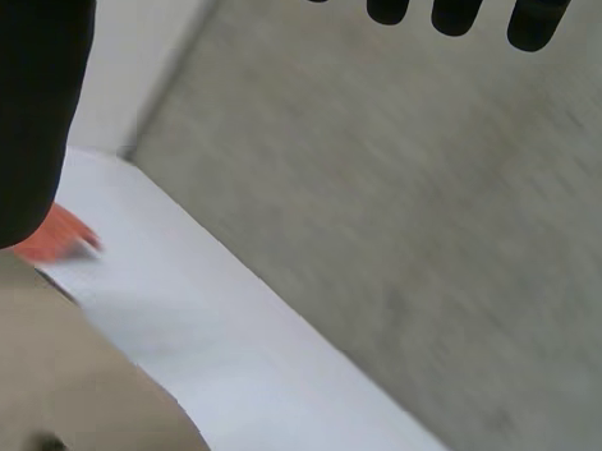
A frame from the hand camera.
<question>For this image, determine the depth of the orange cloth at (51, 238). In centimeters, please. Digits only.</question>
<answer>49</answer>
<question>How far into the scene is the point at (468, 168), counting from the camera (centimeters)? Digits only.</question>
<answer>67</answer>
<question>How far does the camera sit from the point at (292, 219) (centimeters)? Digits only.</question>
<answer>79</answer>
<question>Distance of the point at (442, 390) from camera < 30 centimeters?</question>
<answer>No.</answer>
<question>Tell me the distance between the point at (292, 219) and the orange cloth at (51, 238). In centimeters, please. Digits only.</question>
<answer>38</answer>
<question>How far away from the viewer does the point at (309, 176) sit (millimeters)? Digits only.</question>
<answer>779</answer>
